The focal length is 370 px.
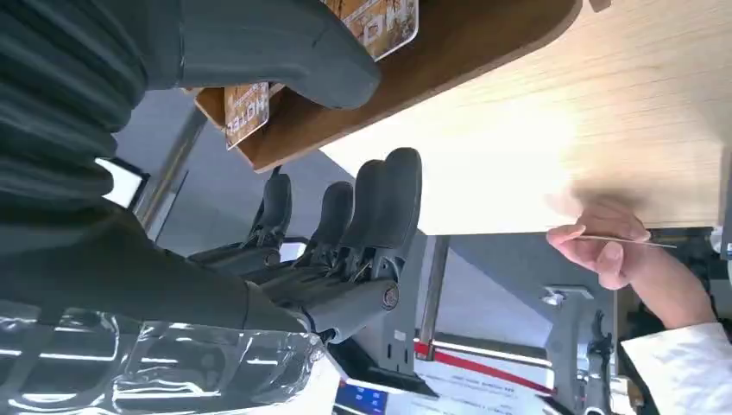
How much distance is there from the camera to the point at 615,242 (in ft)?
1.262

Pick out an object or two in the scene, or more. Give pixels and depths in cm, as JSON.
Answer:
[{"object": "thin card", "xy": [627, 239], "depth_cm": 38.4}]

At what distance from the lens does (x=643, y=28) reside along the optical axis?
22.9 centimetres

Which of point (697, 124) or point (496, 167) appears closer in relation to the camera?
point (697, 124)

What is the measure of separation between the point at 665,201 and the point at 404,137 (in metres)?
0.289

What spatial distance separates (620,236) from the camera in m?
0.386

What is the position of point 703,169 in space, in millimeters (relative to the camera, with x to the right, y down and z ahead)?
(309, -38, 340)

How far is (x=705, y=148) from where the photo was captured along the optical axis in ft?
1.033

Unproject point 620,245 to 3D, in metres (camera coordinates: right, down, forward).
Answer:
(0.263, 0.037, 0.384)

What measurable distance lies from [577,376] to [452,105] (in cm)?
324.8

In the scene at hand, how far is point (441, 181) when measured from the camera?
1.569ft

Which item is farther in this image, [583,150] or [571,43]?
[583,150]

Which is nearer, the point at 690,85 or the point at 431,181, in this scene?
the point at 690,85

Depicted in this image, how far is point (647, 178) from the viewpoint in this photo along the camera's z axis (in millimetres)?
371

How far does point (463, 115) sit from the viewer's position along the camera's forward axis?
34.8 cm

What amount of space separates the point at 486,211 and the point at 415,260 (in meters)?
1.004

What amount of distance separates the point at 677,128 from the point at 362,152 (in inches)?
11.93

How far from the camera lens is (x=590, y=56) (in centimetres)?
25.7
